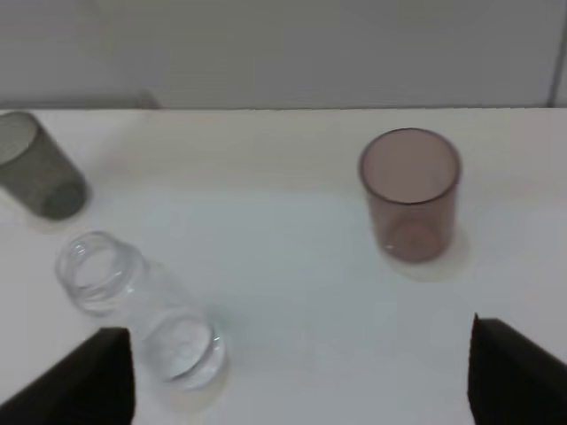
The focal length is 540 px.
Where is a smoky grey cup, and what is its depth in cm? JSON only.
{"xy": [40, 169], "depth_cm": 50.4}
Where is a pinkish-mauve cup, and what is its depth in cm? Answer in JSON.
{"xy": [409, 196], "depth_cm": 45.2}
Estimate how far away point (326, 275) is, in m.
0.462
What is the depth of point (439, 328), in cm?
42.0
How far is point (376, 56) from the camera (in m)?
0.527
